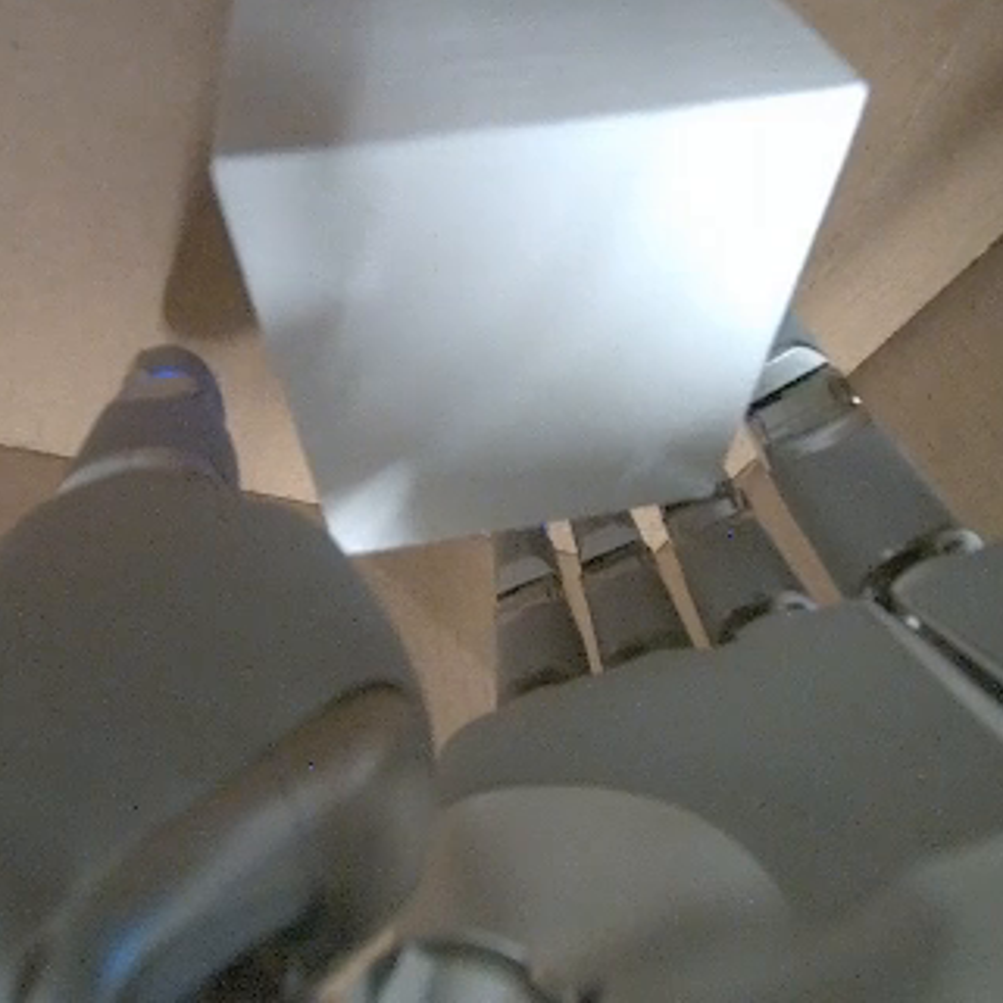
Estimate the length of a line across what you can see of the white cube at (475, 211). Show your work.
Real span ≈ 6.9 cm
Edge pixels: (236, 251), (847, 151)
Apparent span = √((847 - 236)² + (251 - 151)²) = 619 px
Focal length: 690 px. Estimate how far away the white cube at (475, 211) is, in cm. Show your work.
Distance = focal length · real span / apparent span = 690 · 6.9 / 619 = 7.7 cm
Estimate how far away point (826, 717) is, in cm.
6.7
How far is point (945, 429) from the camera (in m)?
0.19
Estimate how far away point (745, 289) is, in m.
0.09
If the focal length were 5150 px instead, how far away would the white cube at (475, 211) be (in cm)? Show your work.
Distance = focal length · real span / apparent span = 5150 · 6.9 / 619 = 57.4 cm
